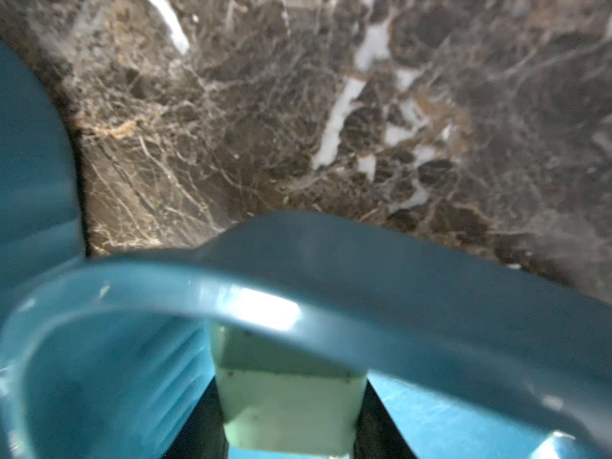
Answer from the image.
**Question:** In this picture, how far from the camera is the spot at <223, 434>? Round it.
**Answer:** That's 3 in.

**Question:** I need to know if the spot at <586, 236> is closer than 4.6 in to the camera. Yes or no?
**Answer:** Yes.

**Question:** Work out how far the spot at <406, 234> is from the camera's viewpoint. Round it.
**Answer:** Close to 3 in.

